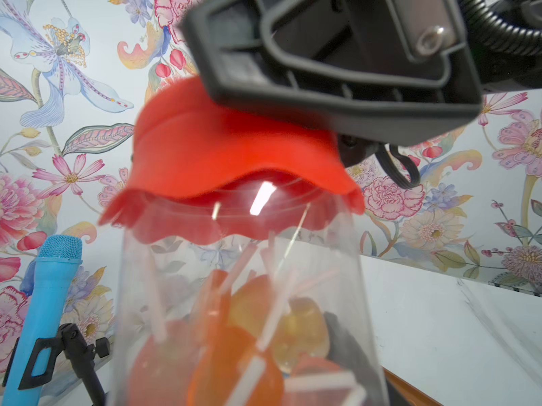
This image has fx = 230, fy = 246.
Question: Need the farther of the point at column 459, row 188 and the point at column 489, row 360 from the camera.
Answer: The point at column 459, row 188.

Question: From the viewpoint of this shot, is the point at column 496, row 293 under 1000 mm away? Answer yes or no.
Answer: Yes.

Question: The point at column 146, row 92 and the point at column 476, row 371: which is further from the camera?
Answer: The point at column 146, row 92.

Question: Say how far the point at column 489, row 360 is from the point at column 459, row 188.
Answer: 348 mm.

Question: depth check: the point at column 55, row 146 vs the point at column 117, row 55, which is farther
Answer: The point at column 117, row 55.

